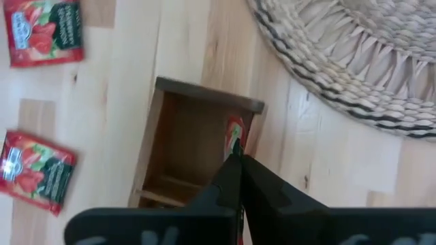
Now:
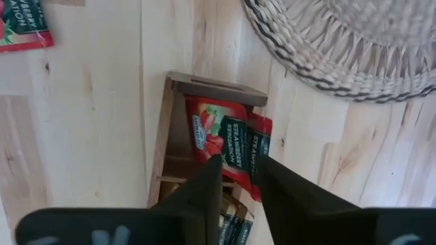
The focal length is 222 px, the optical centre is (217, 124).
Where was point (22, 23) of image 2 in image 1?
[64, 41]
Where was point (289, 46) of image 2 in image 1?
[309, 64]
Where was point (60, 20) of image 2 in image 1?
[92, 39]
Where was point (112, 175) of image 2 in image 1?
[109, 192]
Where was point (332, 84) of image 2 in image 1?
[372, 111]
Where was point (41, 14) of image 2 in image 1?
[79, 34]
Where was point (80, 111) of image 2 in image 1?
[93, 120]
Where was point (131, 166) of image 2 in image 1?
[130, 184]
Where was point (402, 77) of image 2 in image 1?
out of view
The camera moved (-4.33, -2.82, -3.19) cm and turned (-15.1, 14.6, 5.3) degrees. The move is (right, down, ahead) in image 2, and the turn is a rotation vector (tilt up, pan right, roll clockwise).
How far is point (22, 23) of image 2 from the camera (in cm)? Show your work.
Match in image 1: (64, 41)
Lens distortion: small
Without the rotation = (64, 41) rotated by (15.1, -14.6, -5.3) degrees = (-97, -48)
Disparity in x = -97 − 22 = -119 px
Pixels from centre = -97 − 217 = -314 px
Depth = (focal length × move right − pixels from centre × move ahead) ÷ disparity = (222 × (-4.33) − (-314) × (-3.19)) ÷ (-119) = (-961.26 − 1001.66) ÷ (-119) = -1962.92 ÷ (-119) = 16.5 cm
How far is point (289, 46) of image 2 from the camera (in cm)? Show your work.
Match in image 1: (309, 64)
Lens distortion: small
Without the rotation = (309, 64) rotated by (15.1, -14.6, -5.3) degrees = (245, -5)
Disparity in y = -5 − 46 = -51 px
Pixels from centre = -5 − 124 = -129 px
Depth = (focal length × move down − pixels from centre × move ahead) ÷ disparity = (222 × (-2.82) − (-129) × (-3.19)) ÷ (-51) = (-626.04 − 411.51) ÷ (-51) = -1037.55 ÷ (-51) = 20.3 cm
